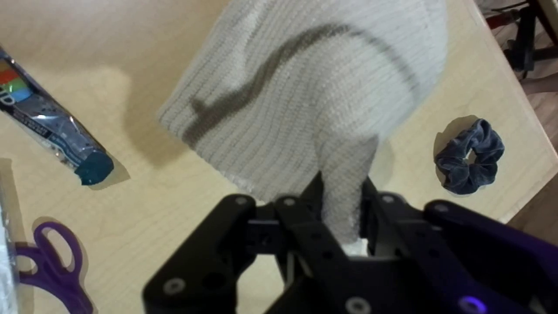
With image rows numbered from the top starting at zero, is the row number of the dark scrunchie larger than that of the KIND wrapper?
Yes.

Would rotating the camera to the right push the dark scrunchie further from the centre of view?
No.

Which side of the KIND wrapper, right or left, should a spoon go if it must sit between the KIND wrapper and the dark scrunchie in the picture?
Right.

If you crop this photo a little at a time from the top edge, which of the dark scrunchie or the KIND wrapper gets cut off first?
The KIND wrapper.

